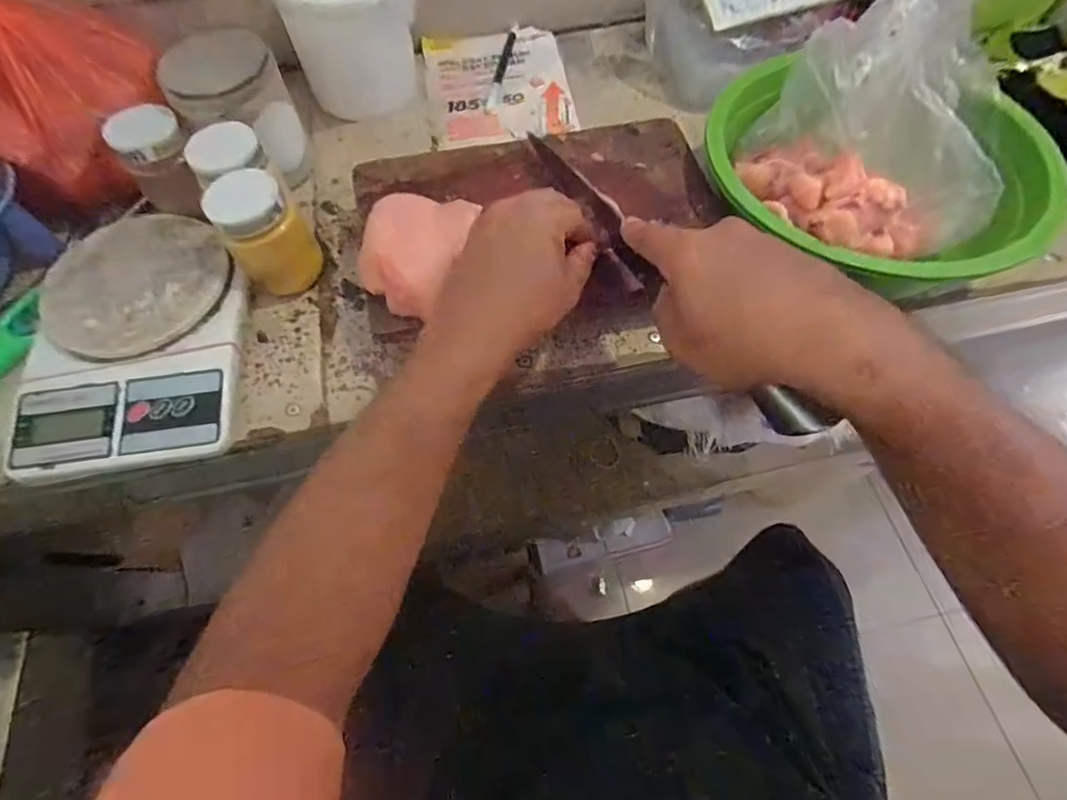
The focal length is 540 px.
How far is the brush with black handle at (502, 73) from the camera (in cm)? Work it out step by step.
Opposite edges: (513, 27), (491, 110)
Physical span ≈ 9.0 cm
Apparent span = √((513 - 491)² + (110 - 27)²) = 86 px
Distance = focal length × physical span / apparent span = 540 × 9.0 / 86 = 56.5 cm
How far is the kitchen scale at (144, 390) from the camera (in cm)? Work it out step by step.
Opposite edges: (127, 216), (127, 470)
Physical span ≈ 18.7 cm
Apparent span = 470 - 216 = 254 px
Distance = focal length × physical span / apparent span = 540 × 18.7 / 254 = 39.8 cm
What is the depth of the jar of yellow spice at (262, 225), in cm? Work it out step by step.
Opposite edges: (222, 175), (309, 289)
Physical span ≈ 11.1 cm
Apparent span = √((309 - 222)² + (289 - 175)²) = 143 px
Distance = focal length × physical span / apparent span = 540 × 11.1 / 143 = 41.9 cm
